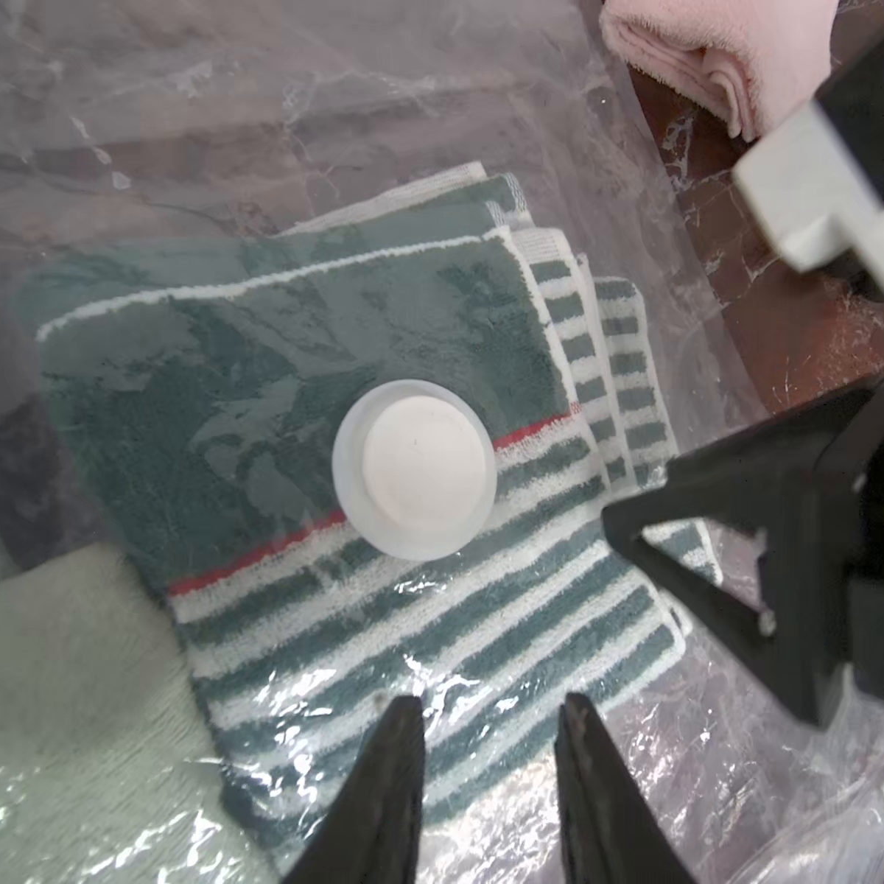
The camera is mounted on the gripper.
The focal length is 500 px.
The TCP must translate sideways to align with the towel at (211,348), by 0.080 meters to the left.
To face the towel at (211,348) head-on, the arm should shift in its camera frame up.
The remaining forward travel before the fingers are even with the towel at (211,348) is 0.074 meters.
